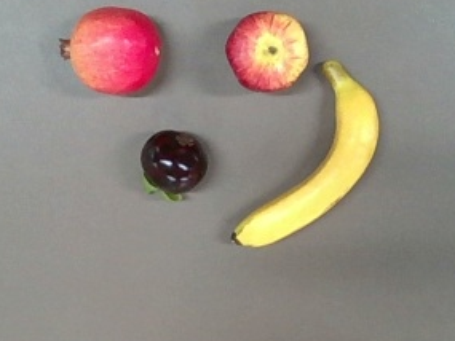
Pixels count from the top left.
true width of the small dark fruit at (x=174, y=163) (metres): 0.058
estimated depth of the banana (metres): 0.573
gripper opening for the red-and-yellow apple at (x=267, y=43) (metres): 0.068
